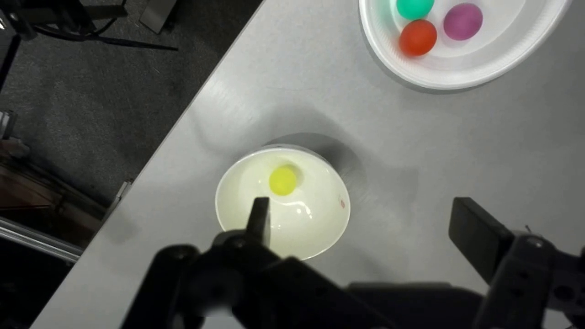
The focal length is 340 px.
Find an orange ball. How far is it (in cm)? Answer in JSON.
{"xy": [418, 37], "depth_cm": 37.4}
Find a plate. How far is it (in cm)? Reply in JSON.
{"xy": [484, 68], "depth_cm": 39.8}
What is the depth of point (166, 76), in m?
1.19
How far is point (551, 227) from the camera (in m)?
0.52
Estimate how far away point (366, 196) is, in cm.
51.0
